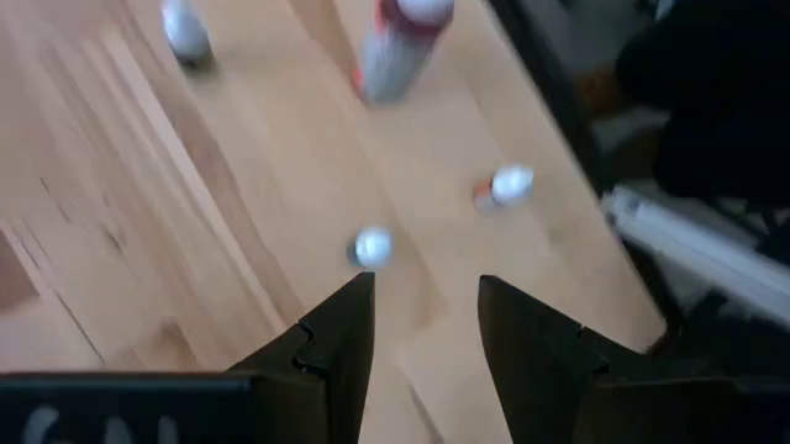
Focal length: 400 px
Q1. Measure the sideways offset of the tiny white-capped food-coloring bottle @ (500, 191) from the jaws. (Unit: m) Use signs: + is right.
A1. 0.049

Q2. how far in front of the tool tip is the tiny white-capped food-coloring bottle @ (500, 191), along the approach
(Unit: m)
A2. 0.129

